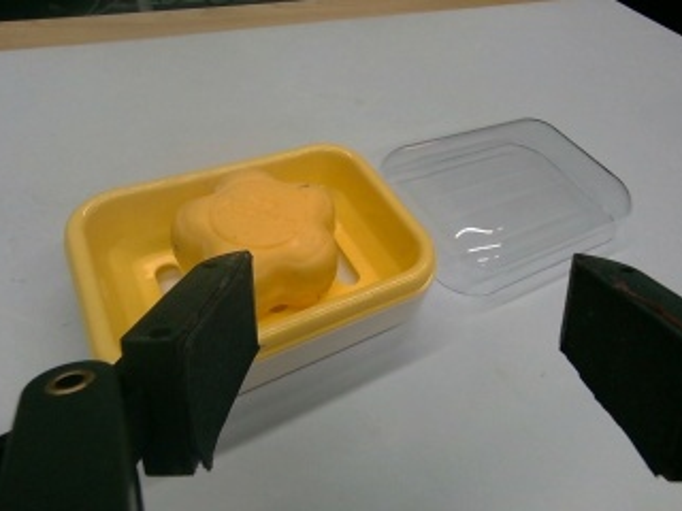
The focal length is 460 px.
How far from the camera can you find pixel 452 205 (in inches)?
10.30

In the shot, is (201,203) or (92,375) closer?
(92,375)

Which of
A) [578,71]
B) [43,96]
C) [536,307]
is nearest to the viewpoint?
[536,307]

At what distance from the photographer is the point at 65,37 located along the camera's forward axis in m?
0.364

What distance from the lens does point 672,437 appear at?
0.066m

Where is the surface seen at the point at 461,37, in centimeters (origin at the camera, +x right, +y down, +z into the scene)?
(11.0, -19.8, 41.2)

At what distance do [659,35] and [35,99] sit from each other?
580 millimetres

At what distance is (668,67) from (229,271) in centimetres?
51.1

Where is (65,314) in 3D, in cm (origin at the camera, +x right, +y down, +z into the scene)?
(-11.2, 2.4, 19.3)

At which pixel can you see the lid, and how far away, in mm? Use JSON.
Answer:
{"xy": [510, 201], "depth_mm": 269}

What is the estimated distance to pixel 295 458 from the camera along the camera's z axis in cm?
16.5

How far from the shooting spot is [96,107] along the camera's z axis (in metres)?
0.286

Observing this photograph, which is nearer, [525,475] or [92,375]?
[92,375]

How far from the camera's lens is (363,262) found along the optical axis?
214 mm

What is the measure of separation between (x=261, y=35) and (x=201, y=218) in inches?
10.10

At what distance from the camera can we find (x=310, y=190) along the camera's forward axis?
0.621 feet

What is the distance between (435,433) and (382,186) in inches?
4.22

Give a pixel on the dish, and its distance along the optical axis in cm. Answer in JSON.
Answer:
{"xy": [382, 201], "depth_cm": 20.8}

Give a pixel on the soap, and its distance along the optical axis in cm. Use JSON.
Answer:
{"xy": [258, 233], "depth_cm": 17.0}

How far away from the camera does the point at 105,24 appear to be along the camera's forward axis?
38.4 centimetres
